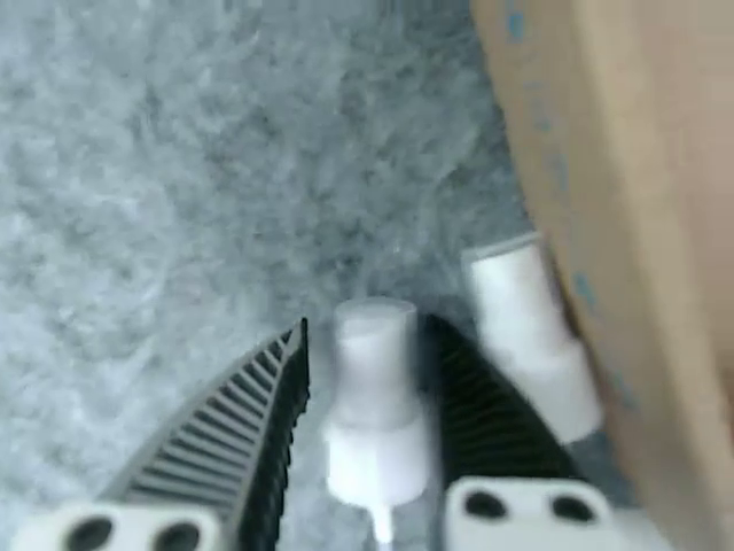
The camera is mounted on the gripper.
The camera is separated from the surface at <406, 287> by 125 mm.
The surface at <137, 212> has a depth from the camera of 121 mm.
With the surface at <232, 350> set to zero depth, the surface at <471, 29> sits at -22 mm.
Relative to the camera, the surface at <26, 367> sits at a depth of 133 mm.
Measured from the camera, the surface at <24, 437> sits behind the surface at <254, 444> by 48 mm.
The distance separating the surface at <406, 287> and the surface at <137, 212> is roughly 66 mm.
